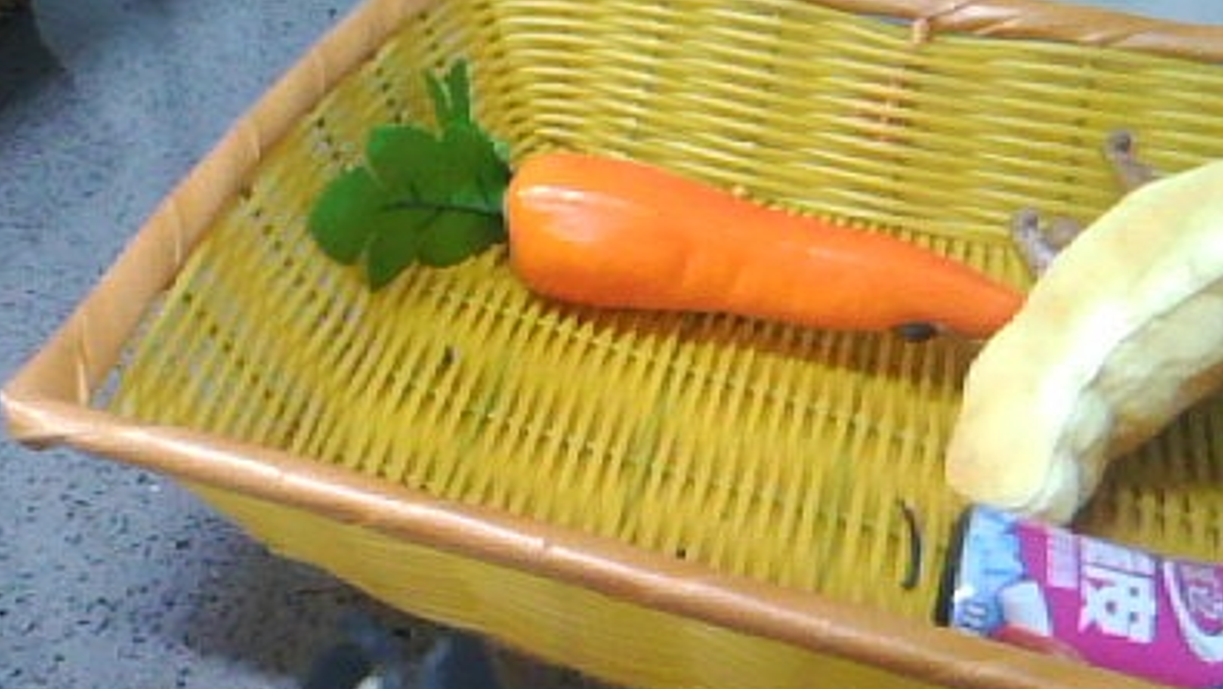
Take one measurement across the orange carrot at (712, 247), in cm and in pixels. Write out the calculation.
True span: about 13.3 cm
Edges: (508, 218), (1018, 291)
Span in pixels = sqrt((1018 - 508)^2 + (291 - 218)^2) = 515 px
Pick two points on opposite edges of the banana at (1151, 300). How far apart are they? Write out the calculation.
True span: about 4.9 cm
Edges: (1097, 224), (1215, 389)
Span in pixels = sqrt((1215 - 1097)^2 + (389 - 224)^2) = 203 px
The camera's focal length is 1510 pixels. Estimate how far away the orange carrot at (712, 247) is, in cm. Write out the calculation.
Depth = focal length * true span / span in pixels = 1510 * 13.3 / 515 = 39.0 cm
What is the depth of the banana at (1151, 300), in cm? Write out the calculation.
Depth = focal length * true span / span in pixels = 1510 * 4.9 / 203 = 36.4 cm
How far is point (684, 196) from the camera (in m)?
0.405
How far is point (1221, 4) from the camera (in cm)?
59.3
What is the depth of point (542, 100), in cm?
49.9
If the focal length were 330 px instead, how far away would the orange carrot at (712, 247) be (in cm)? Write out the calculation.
Depth = focal length * true span / span in pixels = 330 * 13.3 / 515 = 8.5 cm
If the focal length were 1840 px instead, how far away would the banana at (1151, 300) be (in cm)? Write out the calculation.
Depth = focal length * true span / span in pixels = 1840 * 4.9 / 203 = 44.4 cm
